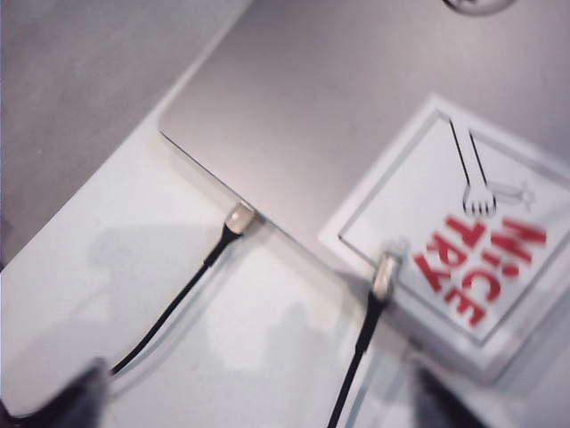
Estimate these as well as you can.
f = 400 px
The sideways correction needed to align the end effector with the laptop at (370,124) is 4.7 cm right.
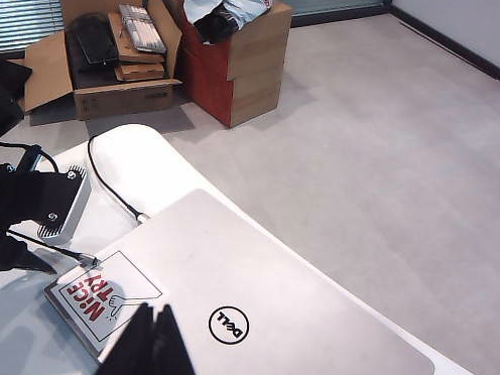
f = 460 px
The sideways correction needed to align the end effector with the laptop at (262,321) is 6.6 cm right.
